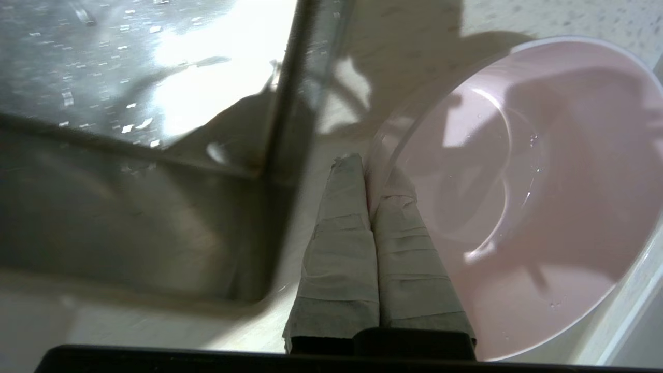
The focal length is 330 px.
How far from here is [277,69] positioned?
348 millimetres

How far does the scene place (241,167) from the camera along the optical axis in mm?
367

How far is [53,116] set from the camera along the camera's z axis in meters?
0.334

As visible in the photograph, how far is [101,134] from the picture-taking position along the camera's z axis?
0.342 metres

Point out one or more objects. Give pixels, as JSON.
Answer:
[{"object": "sink floor", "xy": [78, 62]}, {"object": "pale pink bowl", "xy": [518, 181]}, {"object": "white speckled counter", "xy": [543, 18]}]
